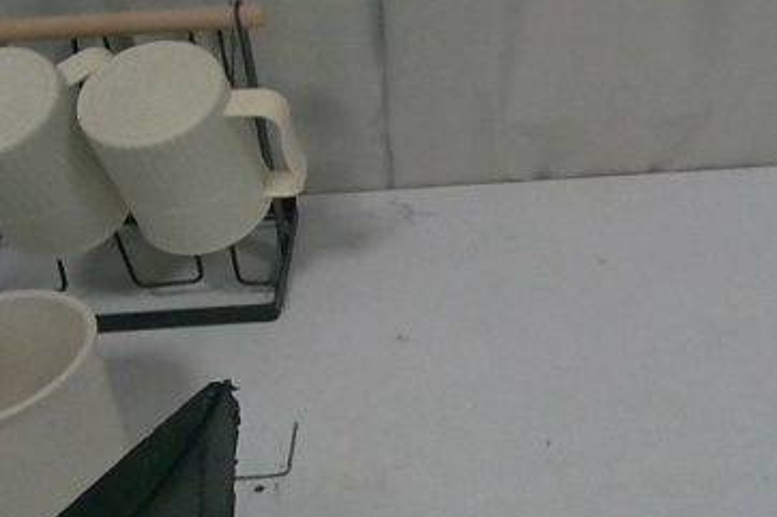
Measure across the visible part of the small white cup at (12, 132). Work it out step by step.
Physical span ≈ 11.3 cm
Edge pixels: (3, 47), (26, 252)
Span in pixels = sqrt((26 - 3)^2 + (252 - 47)^2) = 206 px
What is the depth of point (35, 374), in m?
0.420
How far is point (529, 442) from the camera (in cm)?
43.3
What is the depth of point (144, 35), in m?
0.509
